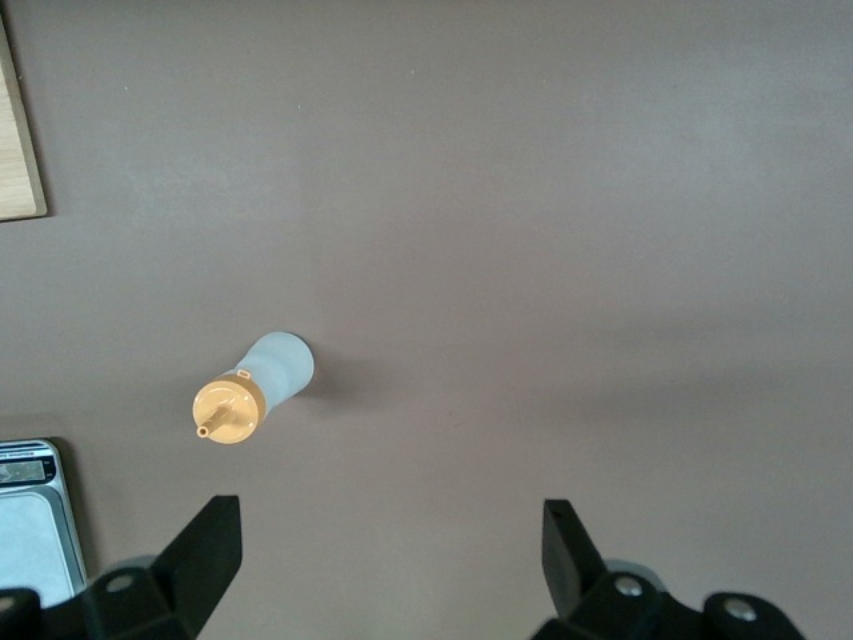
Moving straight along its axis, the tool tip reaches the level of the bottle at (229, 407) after 9.4 inches.
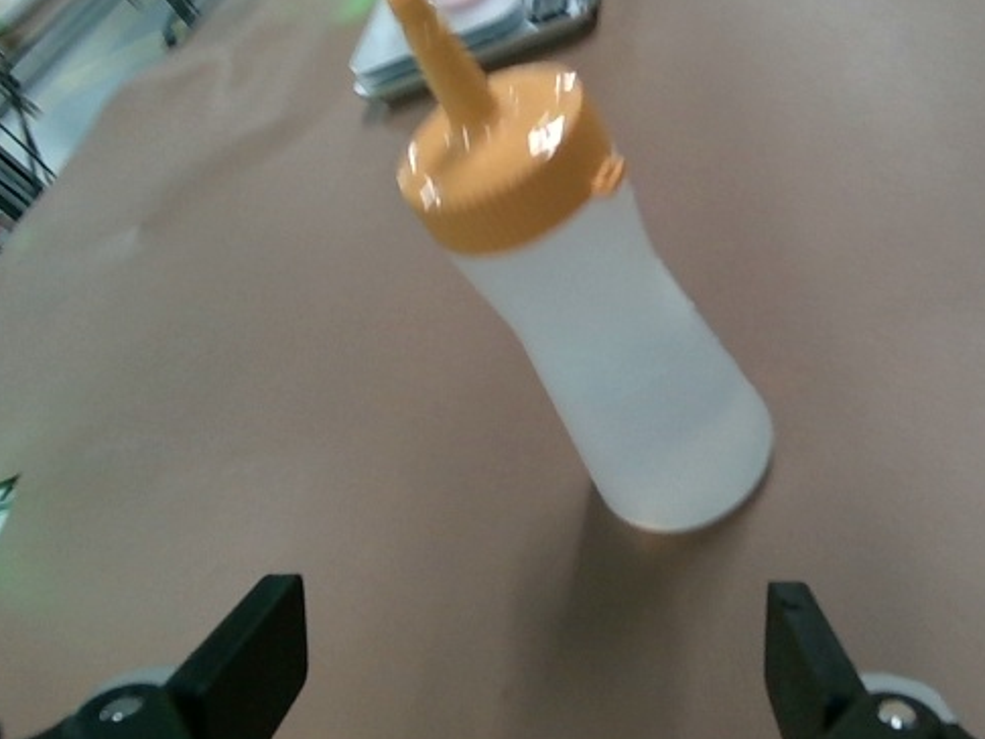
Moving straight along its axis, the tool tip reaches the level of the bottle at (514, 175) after 0.9 inches.
